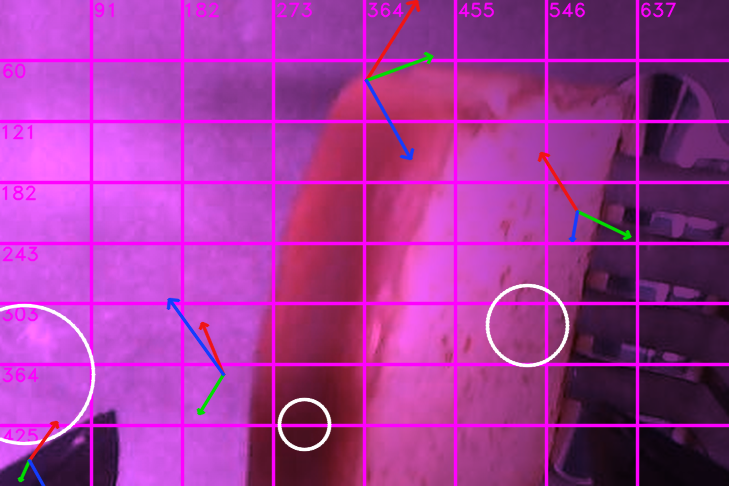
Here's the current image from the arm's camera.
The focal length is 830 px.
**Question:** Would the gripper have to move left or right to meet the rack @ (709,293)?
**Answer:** Right.

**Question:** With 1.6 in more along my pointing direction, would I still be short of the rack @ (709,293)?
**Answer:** Yes.

